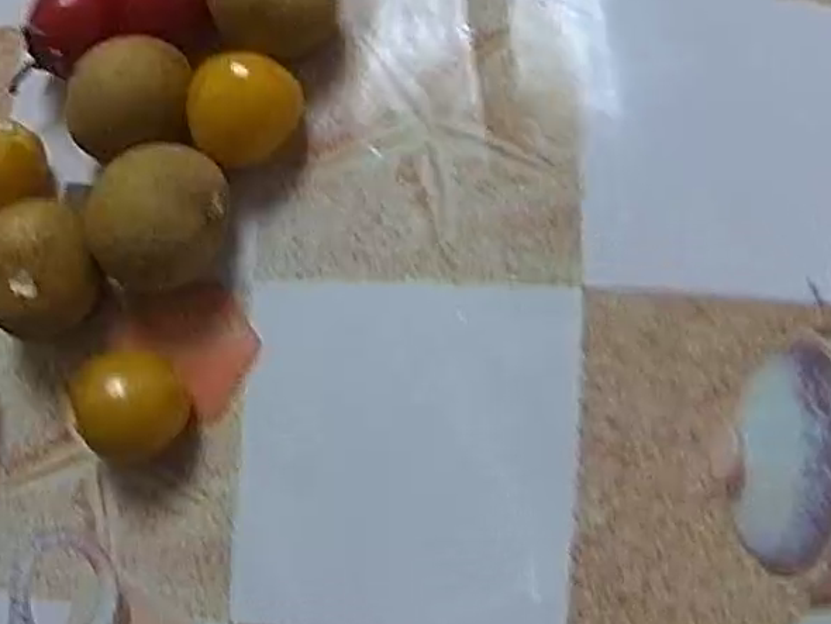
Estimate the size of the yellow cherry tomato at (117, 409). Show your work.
Real span ≈ 2.1 cm
Endpoints: (77, 430), (179, 379)
Span in pixels = √((179 − 77)² + (430 − 379)²) = 114 px
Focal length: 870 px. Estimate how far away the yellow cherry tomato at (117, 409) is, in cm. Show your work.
Distance = focal length × real span / span in pixels = 870 × 2.1 / 114 = 16.0 cm
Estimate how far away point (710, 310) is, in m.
0.150
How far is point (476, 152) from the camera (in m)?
0.161
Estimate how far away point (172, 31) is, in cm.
16.4
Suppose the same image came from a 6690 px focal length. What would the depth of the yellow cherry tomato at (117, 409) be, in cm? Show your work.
Distance = focal length × real span / span in pixels = 6690 × 2.1 / 114 = 123.2 cm
